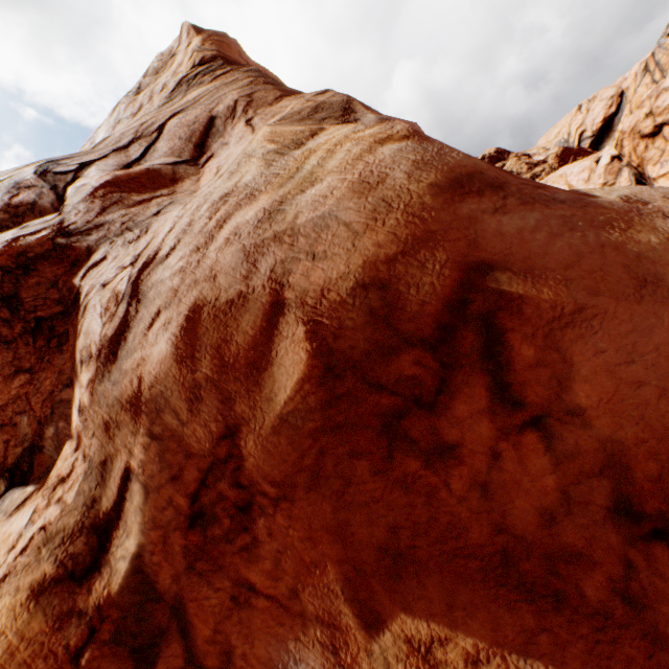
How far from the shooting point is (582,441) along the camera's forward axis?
3.18 metres

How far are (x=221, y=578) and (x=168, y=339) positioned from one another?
3.24 metres

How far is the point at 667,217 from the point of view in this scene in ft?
12.0

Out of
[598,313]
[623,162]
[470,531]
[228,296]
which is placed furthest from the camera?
[623,162]

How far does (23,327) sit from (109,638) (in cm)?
615

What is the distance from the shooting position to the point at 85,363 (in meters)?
5.81

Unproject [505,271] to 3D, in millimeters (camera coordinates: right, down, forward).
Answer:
(1666, -616, 3260)

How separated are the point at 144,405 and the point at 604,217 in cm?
619

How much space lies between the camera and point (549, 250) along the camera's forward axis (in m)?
3.31

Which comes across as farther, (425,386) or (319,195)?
(319,195)

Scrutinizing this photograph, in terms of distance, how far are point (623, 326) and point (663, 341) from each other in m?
0.36

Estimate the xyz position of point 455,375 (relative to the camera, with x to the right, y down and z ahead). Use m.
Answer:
(1.20, 0.41, 3.33)

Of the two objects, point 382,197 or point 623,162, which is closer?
point 382,197

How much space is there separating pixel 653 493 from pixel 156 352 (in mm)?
5961

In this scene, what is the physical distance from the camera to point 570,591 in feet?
10.4

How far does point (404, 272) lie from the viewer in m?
3.44

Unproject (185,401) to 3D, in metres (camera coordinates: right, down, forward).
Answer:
(-2.03, 0.92, 4.55)

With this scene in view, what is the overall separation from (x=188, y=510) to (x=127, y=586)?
130 cm

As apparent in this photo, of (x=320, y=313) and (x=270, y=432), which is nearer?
(x=320, y=313)

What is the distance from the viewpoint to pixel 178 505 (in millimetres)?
4578

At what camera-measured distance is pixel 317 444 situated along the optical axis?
12.5ft

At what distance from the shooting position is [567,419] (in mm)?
3180

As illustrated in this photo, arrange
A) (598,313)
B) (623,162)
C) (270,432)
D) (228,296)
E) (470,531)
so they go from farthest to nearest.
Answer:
(623,162), (228,296), (270,432), (470,531), (598,313)
